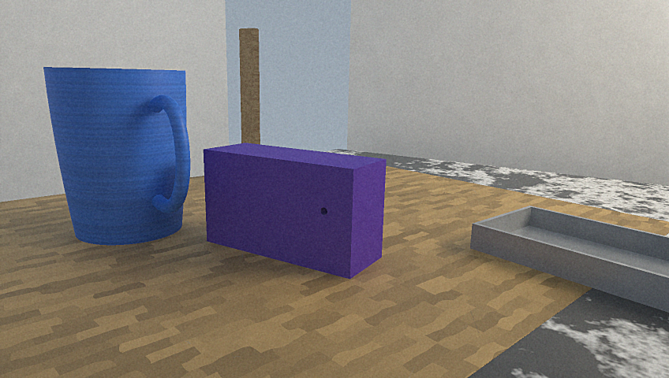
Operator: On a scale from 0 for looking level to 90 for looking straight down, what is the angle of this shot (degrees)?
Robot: 13
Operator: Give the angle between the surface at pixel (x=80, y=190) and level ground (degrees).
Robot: 85
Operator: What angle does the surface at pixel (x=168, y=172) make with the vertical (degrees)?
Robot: 5
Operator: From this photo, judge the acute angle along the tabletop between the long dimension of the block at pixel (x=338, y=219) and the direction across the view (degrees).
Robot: 31
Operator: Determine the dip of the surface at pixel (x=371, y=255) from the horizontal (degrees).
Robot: 90
